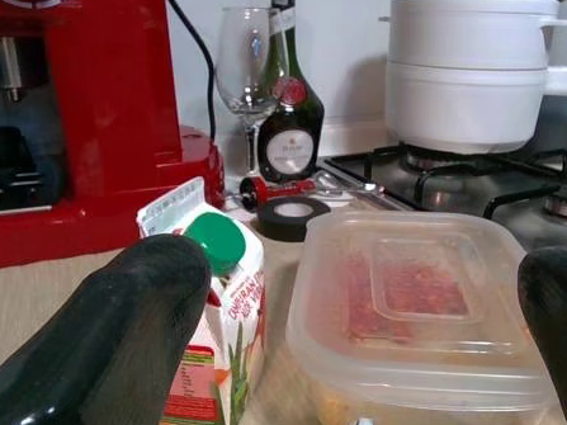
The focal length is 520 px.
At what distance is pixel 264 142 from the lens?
1.938 ft

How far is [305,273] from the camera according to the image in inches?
11.06

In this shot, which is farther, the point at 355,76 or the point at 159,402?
the point at 355,76

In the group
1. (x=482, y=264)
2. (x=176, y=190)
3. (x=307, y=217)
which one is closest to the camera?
(x=176, y=190)

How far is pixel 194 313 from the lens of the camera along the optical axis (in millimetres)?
97

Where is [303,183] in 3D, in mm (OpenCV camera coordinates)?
(23, -32, 567)

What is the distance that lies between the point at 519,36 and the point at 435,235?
310 mm

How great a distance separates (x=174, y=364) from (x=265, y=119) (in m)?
0.503

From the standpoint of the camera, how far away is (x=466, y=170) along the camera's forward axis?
1.945ft

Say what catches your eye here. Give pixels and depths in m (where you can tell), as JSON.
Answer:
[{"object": "wine glass", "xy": [247, 60]}, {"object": "dark bottle", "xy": [287, 121], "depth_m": 0.586}, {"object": "clear lidded container", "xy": [417, 317]}]

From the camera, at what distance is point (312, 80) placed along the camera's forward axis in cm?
71.3

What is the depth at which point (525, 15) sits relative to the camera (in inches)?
20.74

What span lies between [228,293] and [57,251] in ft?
0.822

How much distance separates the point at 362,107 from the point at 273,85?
22.5 cm

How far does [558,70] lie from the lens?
1.966 ft

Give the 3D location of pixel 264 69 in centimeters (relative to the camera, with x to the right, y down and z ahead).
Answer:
(-2.0, -15.8, 57.1)

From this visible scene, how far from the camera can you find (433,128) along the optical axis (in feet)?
1.904

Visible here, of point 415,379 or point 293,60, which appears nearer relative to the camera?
point 415,379
